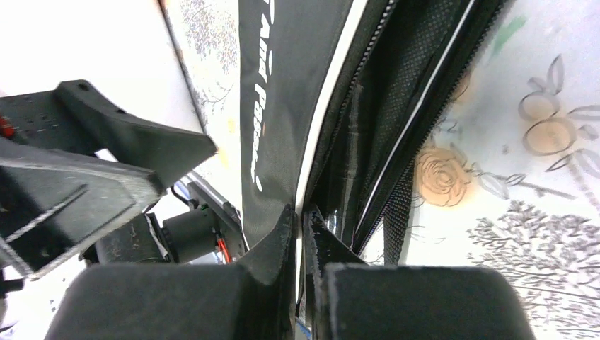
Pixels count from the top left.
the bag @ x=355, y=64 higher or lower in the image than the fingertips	higher
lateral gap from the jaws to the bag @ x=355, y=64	19mm right
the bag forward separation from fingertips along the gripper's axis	16mm
